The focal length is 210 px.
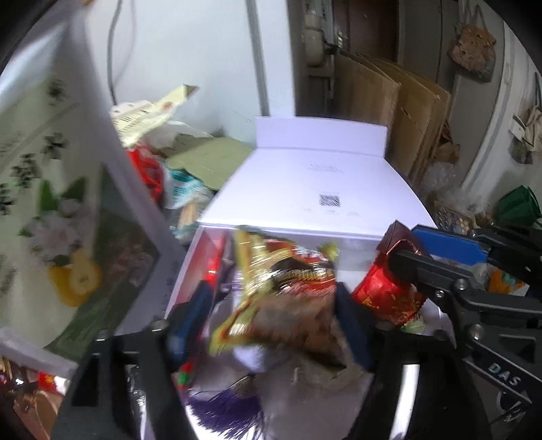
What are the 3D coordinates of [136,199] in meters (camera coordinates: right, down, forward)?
(-0.092, -0.020, 0.121)

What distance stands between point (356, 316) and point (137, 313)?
0.515ft

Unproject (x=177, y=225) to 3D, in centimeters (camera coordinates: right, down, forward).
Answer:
(-9.7, -0.4, 20.5)

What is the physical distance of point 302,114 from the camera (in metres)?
0.323

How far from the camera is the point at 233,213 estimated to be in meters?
0.179

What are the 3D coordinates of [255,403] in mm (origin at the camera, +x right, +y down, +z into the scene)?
(-10, 117, 102)

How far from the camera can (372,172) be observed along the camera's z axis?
0.808 feet

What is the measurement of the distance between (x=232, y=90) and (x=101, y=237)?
0.973 feet

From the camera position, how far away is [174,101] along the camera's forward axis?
229 millimetres

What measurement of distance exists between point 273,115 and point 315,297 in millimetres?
301

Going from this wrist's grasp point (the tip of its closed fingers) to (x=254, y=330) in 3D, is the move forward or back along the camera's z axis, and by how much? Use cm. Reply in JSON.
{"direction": "back", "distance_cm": 3.8}

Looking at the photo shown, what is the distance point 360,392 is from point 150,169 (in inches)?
11.46

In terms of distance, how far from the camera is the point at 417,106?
26.2 centimetres

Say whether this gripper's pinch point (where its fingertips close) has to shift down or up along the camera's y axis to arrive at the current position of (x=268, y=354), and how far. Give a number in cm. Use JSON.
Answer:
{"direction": "down", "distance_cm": 3.3}

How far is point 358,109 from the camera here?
0.407 m

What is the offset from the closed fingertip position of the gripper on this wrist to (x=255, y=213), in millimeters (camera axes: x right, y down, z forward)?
(-12, -48, 46)

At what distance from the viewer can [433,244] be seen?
0.106 metres

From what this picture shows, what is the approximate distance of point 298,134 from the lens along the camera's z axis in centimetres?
31.2

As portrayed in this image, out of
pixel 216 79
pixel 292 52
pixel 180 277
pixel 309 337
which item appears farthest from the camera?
pixel 216 79

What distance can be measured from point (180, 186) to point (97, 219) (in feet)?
0.467

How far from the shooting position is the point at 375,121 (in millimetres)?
312

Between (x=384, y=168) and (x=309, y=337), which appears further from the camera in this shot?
(x=384, y=168)

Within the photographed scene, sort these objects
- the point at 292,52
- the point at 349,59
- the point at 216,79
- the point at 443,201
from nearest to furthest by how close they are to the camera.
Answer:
the point at 292,52
the point at 216,79
the point at 349,59
the point at 443,201

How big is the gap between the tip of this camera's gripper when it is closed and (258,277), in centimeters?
2.2

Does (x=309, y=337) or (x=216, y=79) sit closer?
(x=309, y=337)

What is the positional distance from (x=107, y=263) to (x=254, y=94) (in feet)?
1.003

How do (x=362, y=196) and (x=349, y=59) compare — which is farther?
(x=349, y=59)
